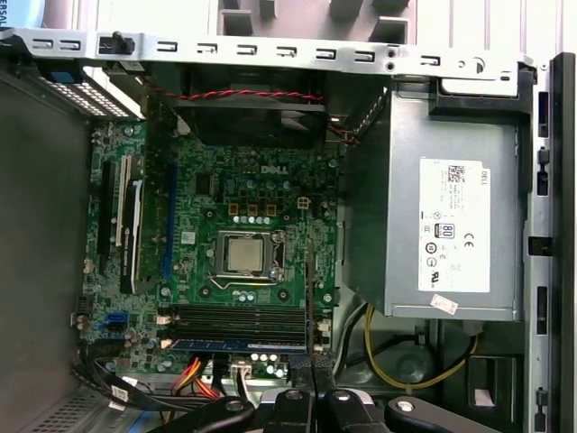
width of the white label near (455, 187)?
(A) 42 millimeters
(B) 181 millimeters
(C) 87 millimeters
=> A
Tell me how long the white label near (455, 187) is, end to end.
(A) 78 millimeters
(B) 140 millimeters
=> A
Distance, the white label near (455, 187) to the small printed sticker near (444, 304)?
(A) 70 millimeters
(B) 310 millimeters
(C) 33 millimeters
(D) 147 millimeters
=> A
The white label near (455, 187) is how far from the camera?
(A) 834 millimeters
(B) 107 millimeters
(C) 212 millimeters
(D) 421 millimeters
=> C
